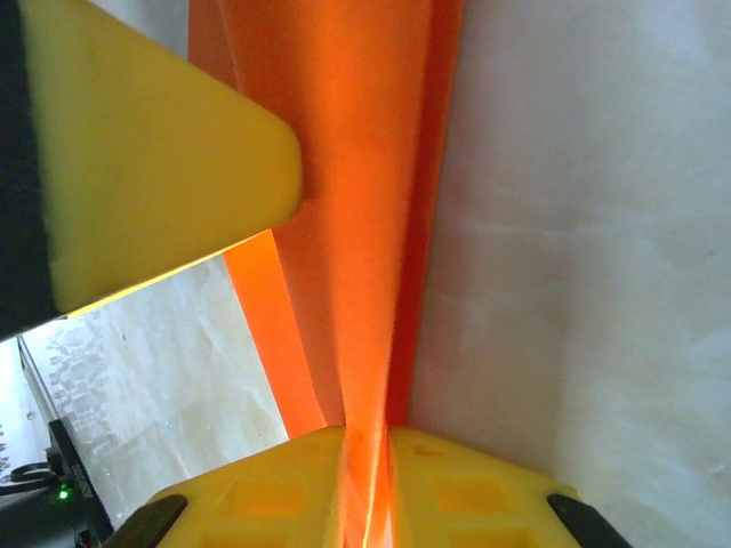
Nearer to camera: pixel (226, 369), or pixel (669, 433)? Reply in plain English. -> Pixel (669, 433), I think.
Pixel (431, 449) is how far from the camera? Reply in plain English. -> Its depth is about 0.079 m.
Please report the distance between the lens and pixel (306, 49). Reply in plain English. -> Maybe 0.086 m.
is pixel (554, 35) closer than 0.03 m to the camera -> no
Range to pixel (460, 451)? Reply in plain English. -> Close to 0.077 m.
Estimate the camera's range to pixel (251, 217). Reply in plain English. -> Pixel (251, 217) sits about 0.068 m away.
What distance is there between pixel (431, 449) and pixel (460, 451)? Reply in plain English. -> They're about 0.005 m apart.
